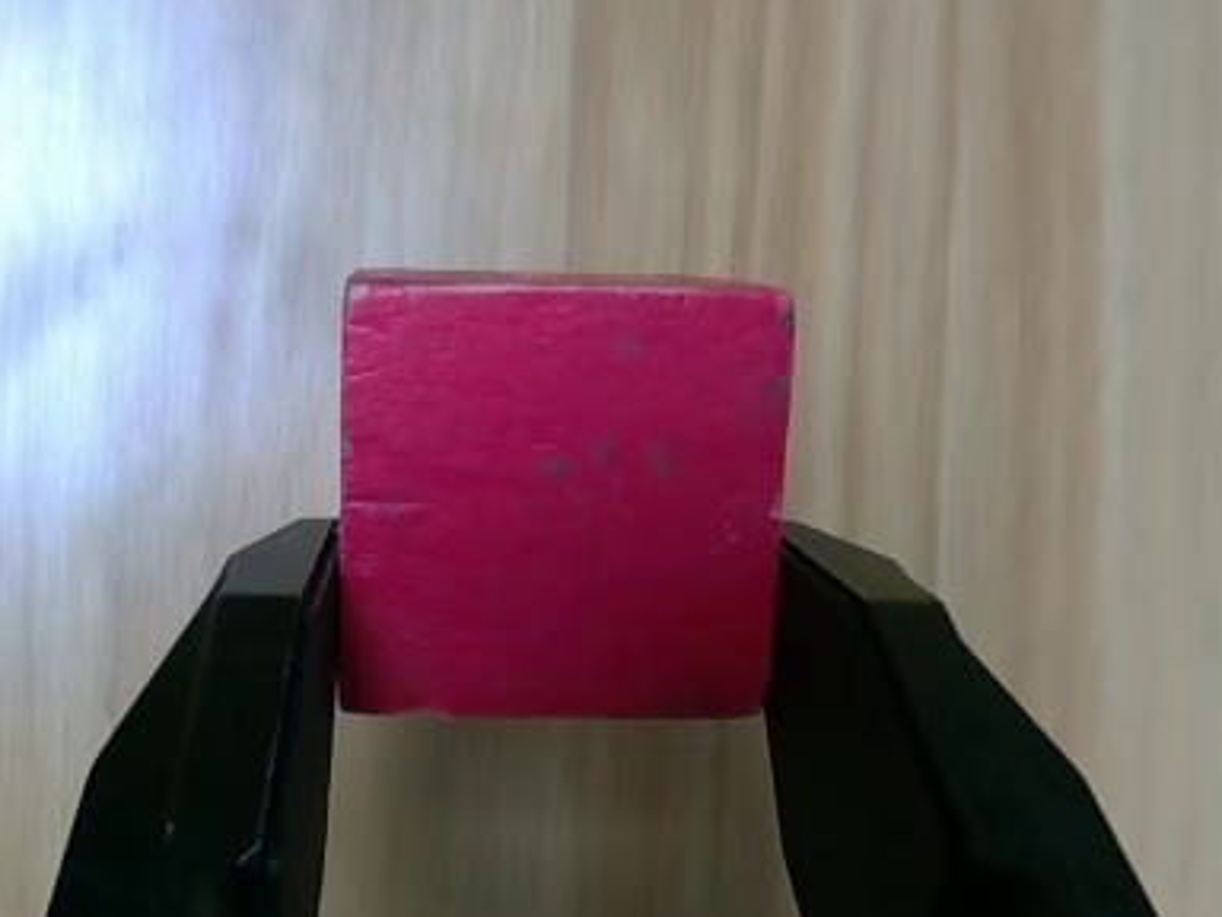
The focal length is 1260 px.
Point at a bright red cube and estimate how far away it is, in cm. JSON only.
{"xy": [564, 491], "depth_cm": 11.4}
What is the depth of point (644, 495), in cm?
11.4
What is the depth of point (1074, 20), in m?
0.177
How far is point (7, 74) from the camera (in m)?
0.165
